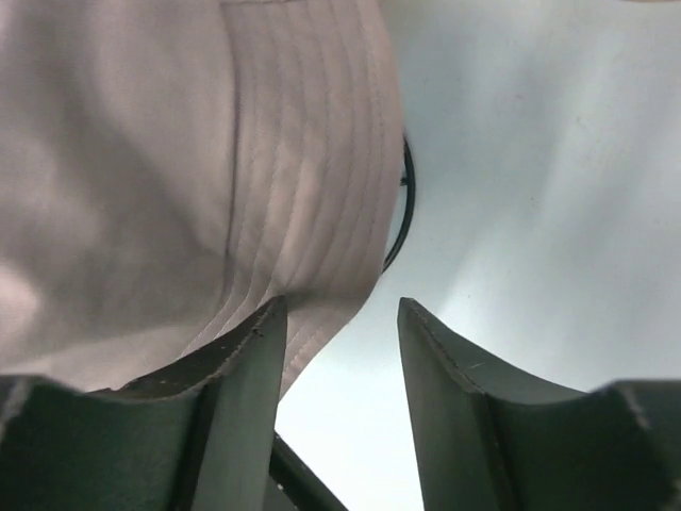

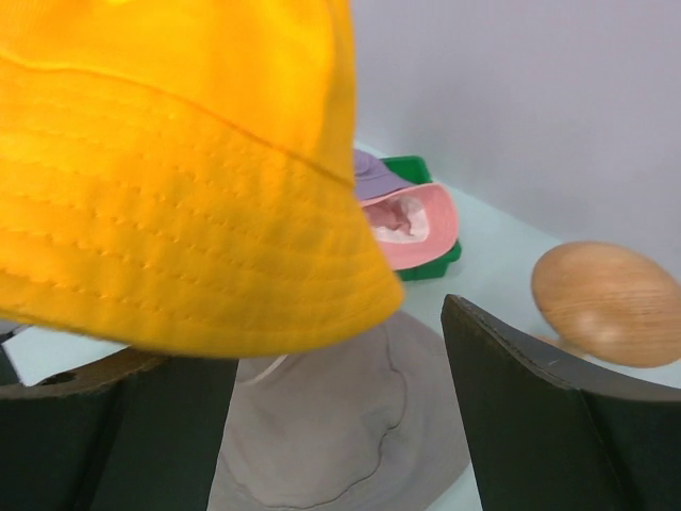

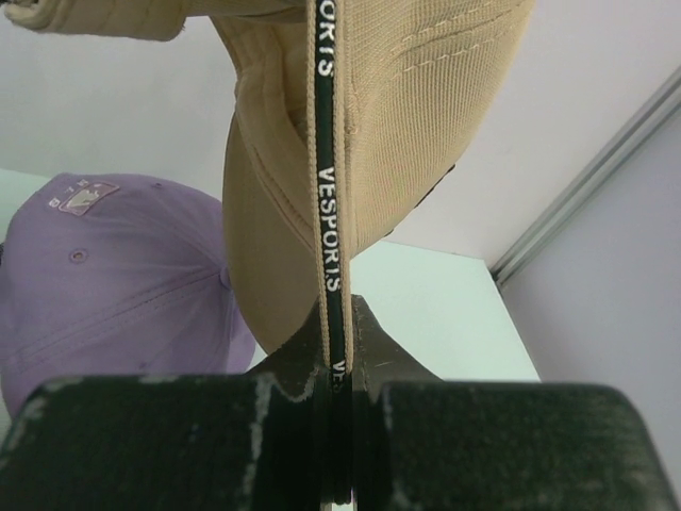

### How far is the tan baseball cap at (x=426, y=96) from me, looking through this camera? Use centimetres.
11.4 centimetres

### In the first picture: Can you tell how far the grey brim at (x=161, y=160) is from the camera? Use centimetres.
12.0 centimetres

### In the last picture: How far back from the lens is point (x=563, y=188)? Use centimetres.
65.3 centimetres

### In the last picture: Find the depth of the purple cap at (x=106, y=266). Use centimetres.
21.7 centimetres

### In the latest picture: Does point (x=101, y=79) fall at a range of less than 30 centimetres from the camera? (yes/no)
no

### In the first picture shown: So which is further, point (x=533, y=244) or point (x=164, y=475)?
point (x=533, y=244)

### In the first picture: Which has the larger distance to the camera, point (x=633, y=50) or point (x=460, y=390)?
point (x=633, y=50)

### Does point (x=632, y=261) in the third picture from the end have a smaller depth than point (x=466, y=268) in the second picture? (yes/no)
yes

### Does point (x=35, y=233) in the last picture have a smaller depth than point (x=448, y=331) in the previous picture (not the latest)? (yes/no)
no

